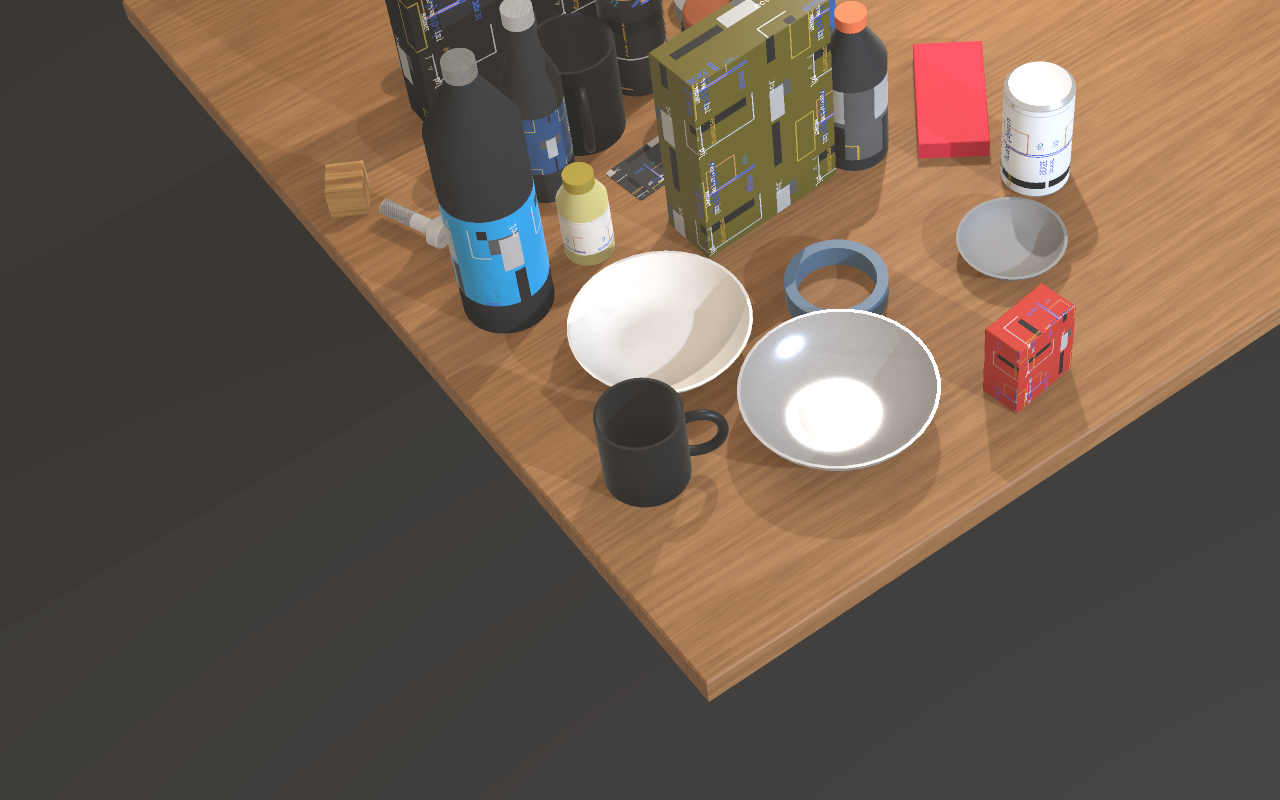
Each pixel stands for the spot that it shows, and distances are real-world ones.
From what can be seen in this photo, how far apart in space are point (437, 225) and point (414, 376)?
77.5 centimetres

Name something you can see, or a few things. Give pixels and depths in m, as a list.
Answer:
- bowl (838, 389): 2.066 m
- bottle (858, 90): 2.150 m

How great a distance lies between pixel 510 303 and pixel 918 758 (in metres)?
0.783

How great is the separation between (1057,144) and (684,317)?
38.4 centimetres

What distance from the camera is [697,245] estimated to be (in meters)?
2.187

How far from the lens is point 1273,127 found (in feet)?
7.277

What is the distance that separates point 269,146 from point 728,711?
82.7cm

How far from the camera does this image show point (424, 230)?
7.272ft

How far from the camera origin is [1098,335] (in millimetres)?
2081

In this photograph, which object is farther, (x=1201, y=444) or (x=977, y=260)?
(x=1201, y=444)

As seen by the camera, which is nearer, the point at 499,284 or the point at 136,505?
the point at 499,284

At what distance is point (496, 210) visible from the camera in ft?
6.623

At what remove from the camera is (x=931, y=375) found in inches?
79.83

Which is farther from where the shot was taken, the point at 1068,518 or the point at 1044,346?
the point at 1068,518

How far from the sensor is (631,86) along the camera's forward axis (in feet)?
7.574

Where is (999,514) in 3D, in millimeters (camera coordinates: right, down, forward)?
(431, 137, 2740)

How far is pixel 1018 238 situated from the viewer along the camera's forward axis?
2.156m

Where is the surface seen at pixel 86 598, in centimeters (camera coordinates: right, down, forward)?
(-67.6, 24.3, 279.2)
